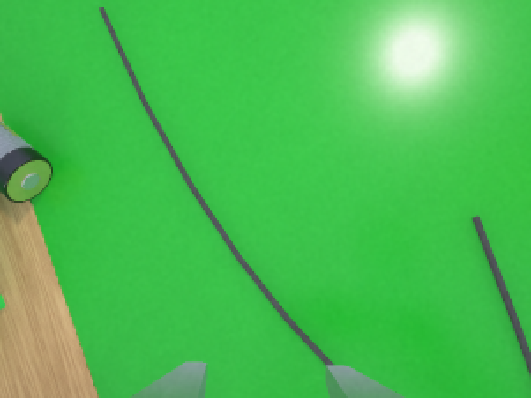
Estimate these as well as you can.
[request] How would you describe where the surface at <434, 277> is, relative to the fingers, on all three gripper axes? No need to be exact.
[reply] 0.09 m right, 0.02 m up and 0.06 m forward
